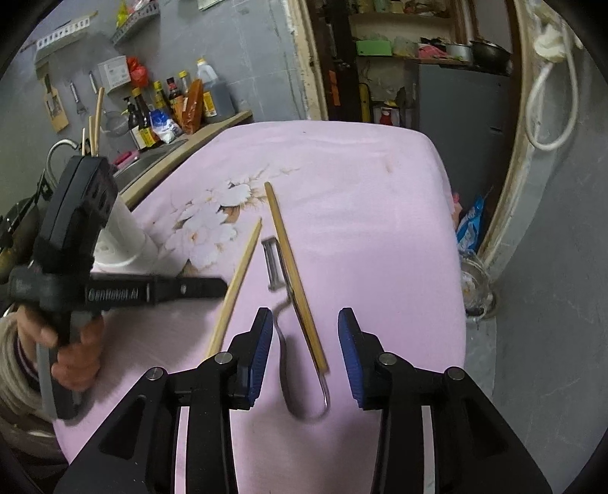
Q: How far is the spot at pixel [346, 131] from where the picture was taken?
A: 36.6 centimeters
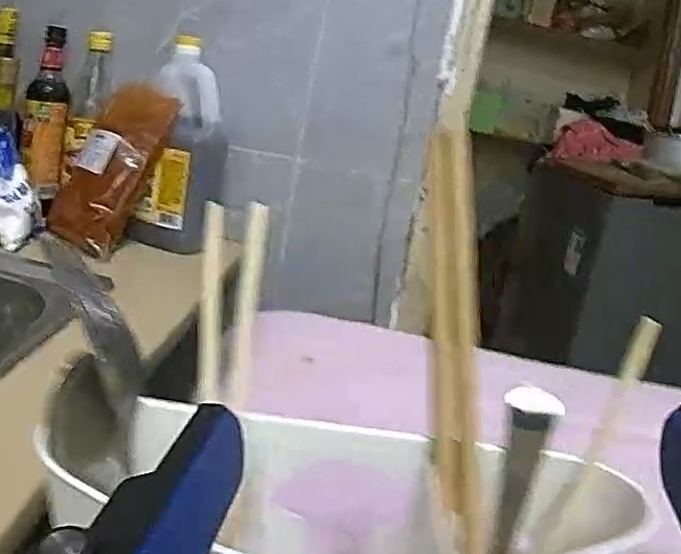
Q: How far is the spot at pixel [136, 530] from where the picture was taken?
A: 8.4 centimeters
